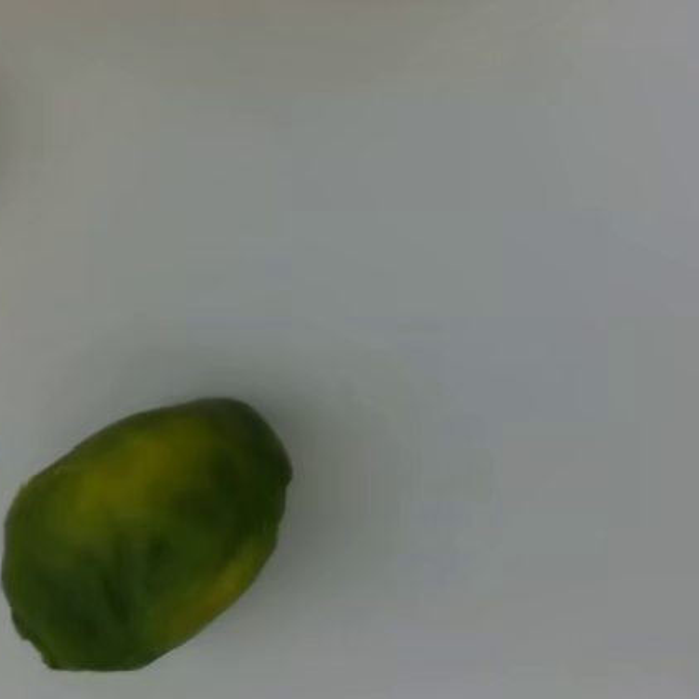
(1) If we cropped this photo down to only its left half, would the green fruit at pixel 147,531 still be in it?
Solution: yes
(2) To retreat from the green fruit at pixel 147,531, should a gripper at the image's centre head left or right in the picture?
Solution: right
